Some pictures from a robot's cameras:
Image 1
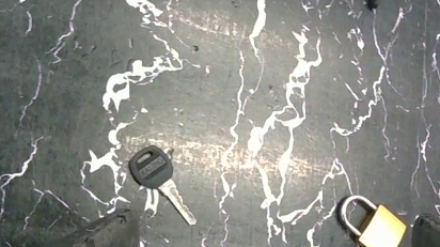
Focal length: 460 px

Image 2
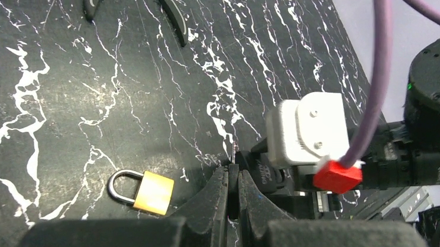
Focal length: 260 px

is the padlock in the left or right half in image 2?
Left

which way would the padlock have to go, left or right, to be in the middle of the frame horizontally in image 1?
Left

